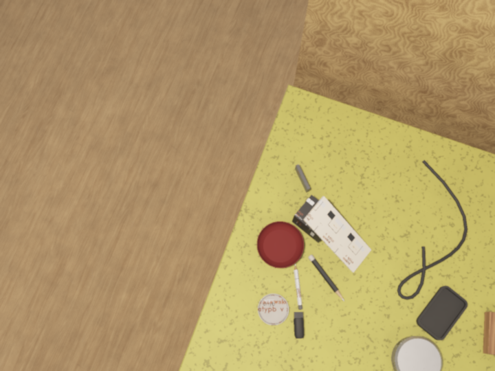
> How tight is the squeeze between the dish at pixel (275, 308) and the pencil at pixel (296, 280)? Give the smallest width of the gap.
0.02 metres
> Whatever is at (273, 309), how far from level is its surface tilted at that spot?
0°
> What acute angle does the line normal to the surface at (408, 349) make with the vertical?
0°
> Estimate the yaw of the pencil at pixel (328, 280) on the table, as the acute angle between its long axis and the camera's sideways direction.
54°
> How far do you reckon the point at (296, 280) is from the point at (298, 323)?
0.08 metres
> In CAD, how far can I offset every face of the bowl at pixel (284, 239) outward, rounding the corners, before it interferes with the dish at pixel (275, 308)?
0.05 metres
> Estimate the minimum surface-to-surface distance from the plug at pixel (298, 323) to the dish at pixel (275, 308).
0.01 metres
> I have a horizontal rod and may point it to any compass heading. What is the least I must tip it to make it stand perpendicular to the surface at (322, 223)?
55°
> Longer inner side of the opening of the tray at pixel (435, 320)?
0.08 metres
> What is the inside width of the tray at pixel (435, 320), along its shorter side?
0.05 metres
